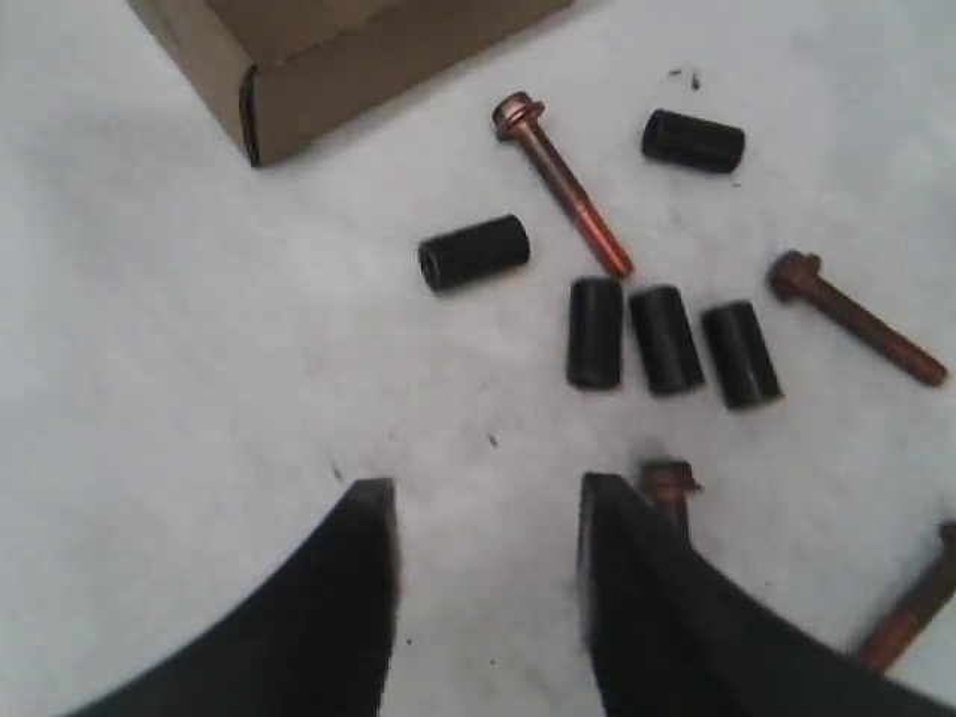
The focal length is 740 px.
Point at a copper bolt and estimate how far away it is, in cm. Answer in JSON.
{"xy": [516, 115], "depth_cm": 25.8}
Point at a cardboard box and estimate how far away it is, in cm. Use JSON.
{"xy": [284, 70], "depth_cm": 20.4}
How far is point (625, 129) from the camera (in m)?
0.280
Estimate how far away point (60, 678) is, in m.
0.186
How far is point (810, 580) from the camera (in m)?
0.240
